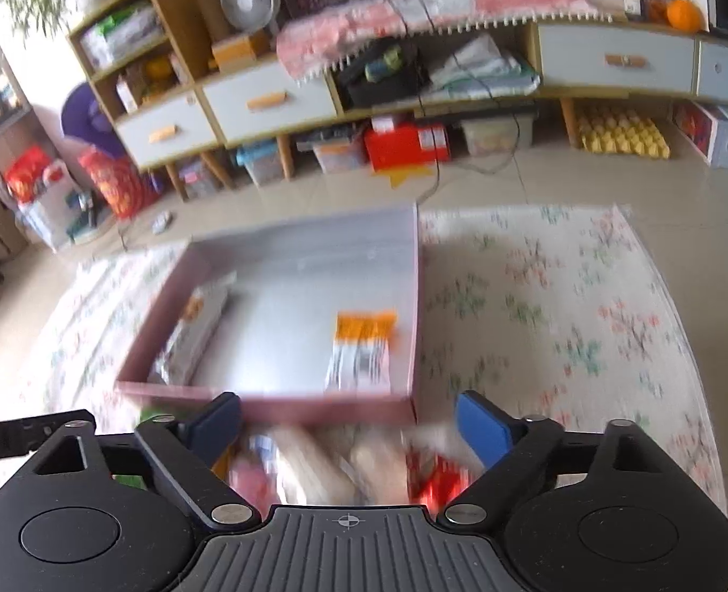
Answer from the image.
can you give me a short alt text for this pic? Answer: a gripper reaches over a table with a flowered cover, where a shallow open box holds a couple of packets.
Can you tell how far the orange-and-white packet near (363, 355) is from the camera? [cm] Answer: 28.8
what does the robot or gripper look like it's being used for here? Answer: it looks like packets are being moved into or out of an open box on a table.
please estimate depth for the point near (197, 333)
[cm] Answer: 33.7
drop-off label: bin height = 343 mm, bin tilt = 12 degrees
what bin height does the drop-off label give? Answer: the label gives a bin height of 343 mm.
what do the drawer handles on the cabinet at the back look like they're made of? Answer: wood, by the look of it
